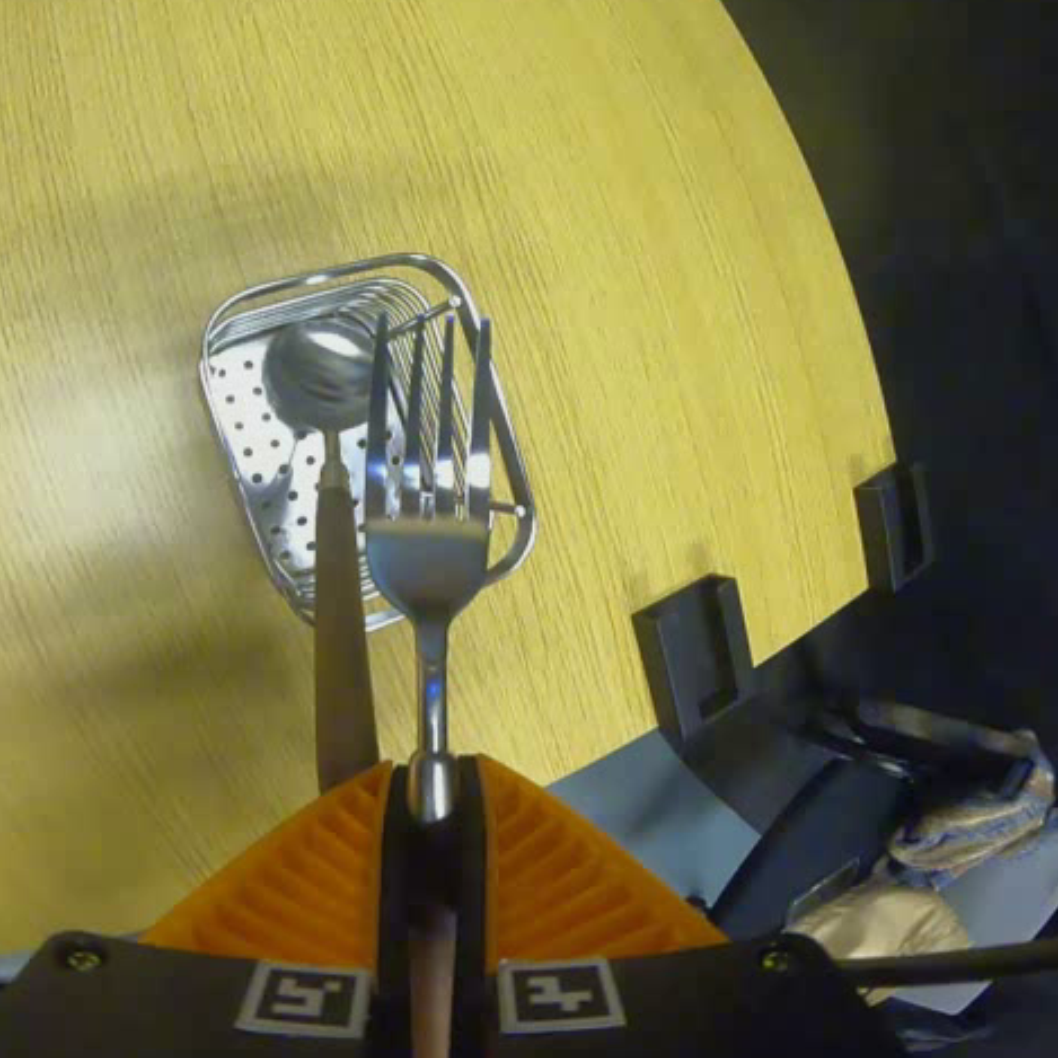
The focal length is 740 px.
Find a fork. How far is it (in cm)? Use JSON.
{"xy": [431, 596], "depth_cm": 14.2}
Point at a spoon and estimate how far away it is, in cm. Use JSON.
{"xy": [321, 348], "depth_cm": 26.5}
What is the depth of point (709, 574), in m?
0.368
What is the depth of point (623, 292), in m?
0.343
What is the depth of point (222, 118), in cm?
27.1
